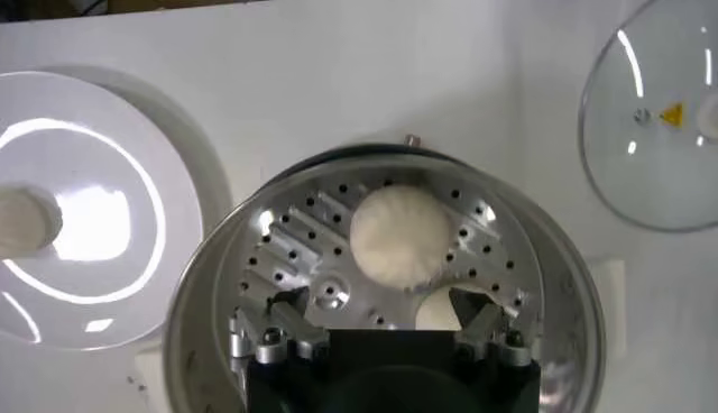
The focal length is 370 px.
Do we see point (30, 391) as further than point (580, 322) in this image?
Yes

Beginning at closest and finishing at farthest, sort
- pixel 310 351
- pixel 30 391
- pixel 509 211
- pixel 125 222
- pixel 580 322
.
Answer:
1. pixel 310 351
2. pixel 580 322
3. pixel 509 211
4. pixel 125 222
5. pixel 30 391

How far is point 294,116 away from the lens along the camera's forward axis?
0.419 meters

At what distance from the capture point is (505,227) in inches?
11.69

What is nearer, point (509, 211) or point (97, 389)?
point (509, 211)

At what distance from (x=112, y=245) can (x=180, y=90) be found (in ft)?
0.667

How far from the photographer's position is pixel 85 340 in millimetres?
455

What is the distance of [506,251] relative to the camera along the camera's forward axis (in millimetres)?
302

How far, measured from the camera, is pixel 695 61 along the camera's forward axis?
0.420 metres

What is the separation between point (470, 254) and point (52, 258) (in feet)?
1.589

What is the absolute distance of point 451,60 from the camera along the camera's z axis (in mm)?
413

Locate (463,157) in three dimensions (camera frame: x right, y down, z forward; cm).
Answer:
(12.0, -6.0, 43.7)

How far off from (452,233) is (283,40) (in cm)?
27.9

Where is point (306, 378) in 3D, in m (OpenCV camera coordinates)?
(-0.021, 0.064, 0.138)

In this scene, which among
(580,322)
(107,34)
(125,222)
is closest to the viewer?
(580,322)

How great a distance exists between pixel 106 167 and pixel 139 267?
12.4 cm

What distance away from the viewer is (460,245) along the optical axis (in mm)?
302

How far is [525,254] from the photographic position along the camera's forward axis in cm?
30.1

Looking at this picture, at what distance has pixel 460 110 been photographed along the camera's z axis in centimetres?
42.5

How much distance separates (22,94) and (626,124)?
671 mm

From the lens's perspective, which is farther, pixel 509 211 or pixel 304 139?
pixel 304 139

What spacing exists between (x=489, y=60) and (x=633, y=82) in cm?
17.2

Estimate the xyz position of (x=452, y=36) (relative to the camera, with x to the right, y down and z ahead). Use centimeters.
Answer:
(10.0, -19.1, 40.8)
